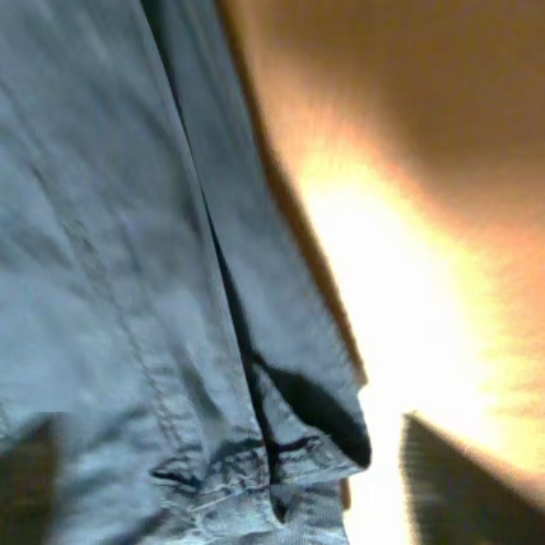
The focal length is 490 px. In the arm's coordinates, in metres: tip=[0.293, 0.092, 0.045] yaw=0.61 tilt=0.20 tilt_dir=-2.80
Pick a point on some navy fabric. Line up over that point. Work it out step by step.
Navy fabric: at (23, 256)
Going straight down, the gripper lands at: (263, 318)
Error right in the picture: about -0.078 m
Error up in the picture: about 0.013 m
Picture right, in the arm's axes = (cos(yaw), sin(yaw)) = (cos(0.61), sin(0.61)) = (0.820, 0.573)
Picture up, in the arm's axes = (-sin(yaw), cos(yaw)) = (-0.573, 0.820)
Move = error right * picture right + error up * picture up = -0.078 * (0.820, 0.573) + 0.013 * (-0.573, 0.820) = (-0.071, -0.034) m
Target = tip + move = (0.293, 0.092) + (-0.071, -0.034) = (0.222, 0.058) m
Distance to move = sqrt((-0.071)^2 + (-0.034)^2) = 0.079 m
Lined up already (within 0.02 m)? 0.079 >= 0.02, so no
